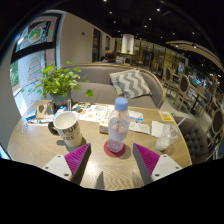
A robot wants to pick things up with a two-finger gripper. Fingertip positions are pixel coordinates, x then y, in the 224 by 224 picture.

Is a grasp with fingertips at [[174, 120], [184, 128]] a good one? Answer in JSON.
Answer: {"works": true}

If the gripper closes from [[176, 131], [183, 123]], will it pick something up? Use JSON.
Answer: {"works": true}

